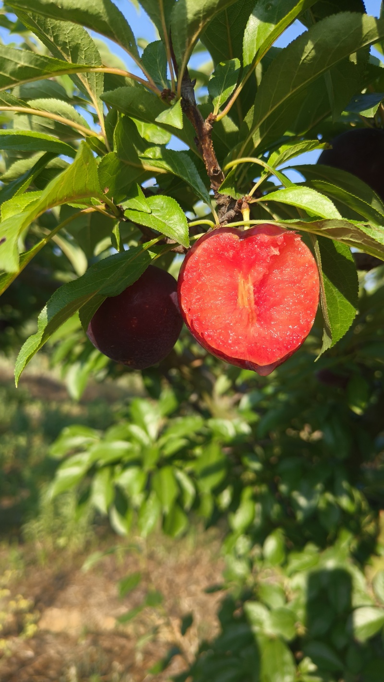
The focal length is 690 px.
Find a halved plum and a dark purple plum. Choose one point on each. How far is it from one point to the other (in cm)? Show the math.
Halved plum: pixel (249, 295), depth: about 28.6 cm
Dark purple plum: pixel (138, 321), depth: about 31.3 cm
Difference across the image: about 4.9 cm
Depth difference = 31.3 - 28.6 = 2.7 cm
Total distance = sqrt(difference across the image^2 + depth difference^2) = sqrt(4.9^2 + 2.7^2) = 5.6 cm
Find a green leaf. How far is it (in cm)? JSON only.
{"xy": [84, 292], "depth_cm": 26.9}
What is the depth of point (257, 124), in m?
0.299
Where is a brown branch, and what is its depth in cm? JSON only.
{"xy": [200, 126], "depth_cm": 29.0}
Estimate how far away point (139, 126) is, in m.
0.297
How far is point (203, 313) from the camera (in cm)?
28.6
